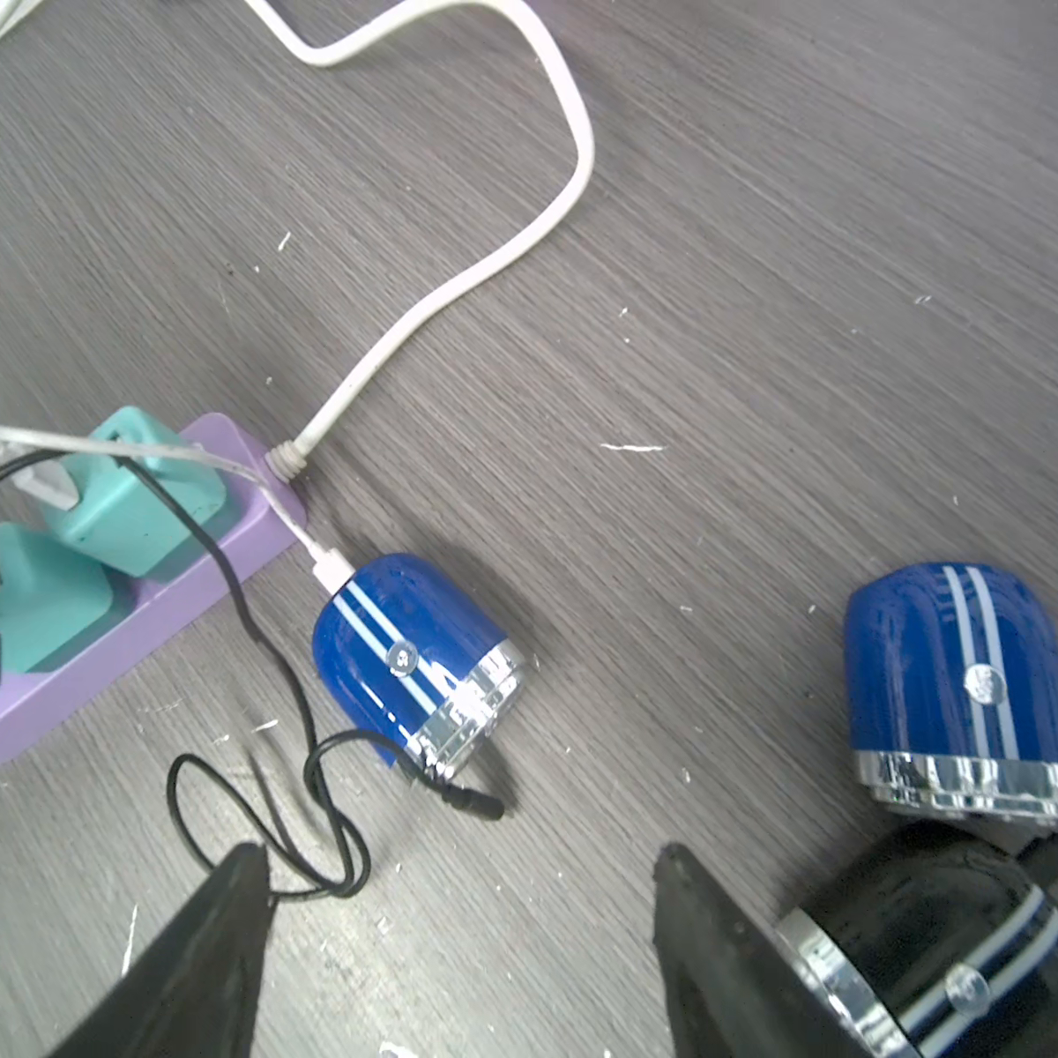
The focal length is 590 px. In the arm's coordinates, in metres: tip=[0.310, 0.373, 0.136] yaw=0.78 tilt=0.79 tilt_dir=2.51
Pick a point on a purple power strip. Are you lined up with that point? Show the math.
Purple power strip: pixel (2, 725)
Going straight down, the gripper lands at: (538, 799)
Gap right in the image ≈ -0.191 m
Gap up in the image ≈ 0.020 m
Image right, in the arm's axes = (cos(yaw), sin(yaw)) = (cos(0.78), sin(0.78)) = (0.711, 0.703)
Image up, in the arm's axes = (-sin(yaw), cos(yaw)) = (-0.703, 0.711)
Move = gap right × image right + gap up × image up = -0.191 × (0.711, 0.703) + 0.020 × (-0.703, 0.711) = (-0.150, -0.120) m
Goal = tip + move = (0.310, 0.373) + (-0.150, -0.120) = (0.160, 0.253) m
Distance to move = √((-0.150)² + (-0.120)²) = 0.192 m
Lined up (within 0.02 m)? 0.192 ≥ 0.02, so no
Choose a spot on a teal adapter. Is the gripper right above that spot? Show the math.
Teal adapter: pixel (19, 585)
Going straight down, the gripper lands at: (538, 799)
Gap right in the image ≈ -0.144 m
Gap up in the image ≈ 0.056 m
Image right, in the arm's axes = (cos(yaw), sin(yaw)) = (cos(0.78), sin(0.78)) = (0.711, 0.703)
Image up, in the arm's axes = (-sin(yaw), cos(yaw)) = (-0.703, 0.711)
Move = gap right × image right + gap up × image up = -0.144 × (0.711, 0.703) + 0.056 × (-0.703, 0.711) = (-0.142, -0.061) m
Goal = tip + move = (0.310, 0.373) + (-0.142, -0.061) = (0.168, 0.312) m
Distance to move = √((-0.142)² + (-0.061)²) = 0.155 m
Lined up (within 0.02 m)? 0.155 ≥ 0.02, so no
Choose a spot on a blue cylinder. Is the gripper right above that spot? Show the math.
Blue cylinder: pixel (965, 736)
Going straight down, the gripper lands at: (538, 799)
Gap right in the image ≈ 0.122 m
Gap up in the image ≈ 0.020 m
Image right, in the arm's axes = (cos(yaw), sin(yaw)) = (cos(0.78), sin(0.78)) = (0.711, 0.703)
Image up, in the arm's axes = (-sin(yaw), cos(yaw)) = (-0.703, 0.711)
Move = gap right × image right + gap up × image up = 0.122 × (0.711, 0.703) + 0.020 × (-0.703, 0.711) = (0.073, 0.100) m
Goal = tip + move = (0.310, 0.373) + (0.073, 0.100) = (0.383, 0.473) m
Distance to move = √(0.073² + 0.100²) = 0.124 m
Lined up (within 0.02 m)? 0.124 ≥ 0.02, so no
